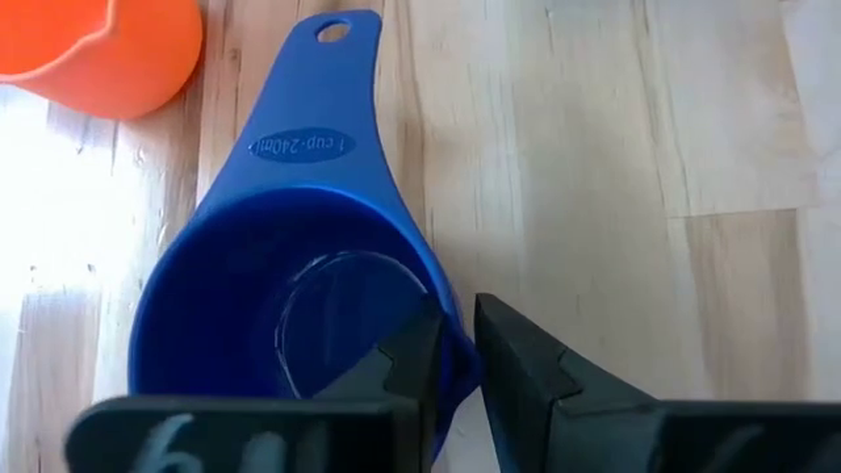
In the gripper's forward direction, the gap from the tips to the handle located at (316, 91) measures 3.2 centimeters.
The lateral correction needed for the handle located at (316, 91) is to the left.
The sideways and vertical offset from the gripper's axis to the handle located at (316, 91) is 4.1 centimeters to the left and 5.4 centimeters up.
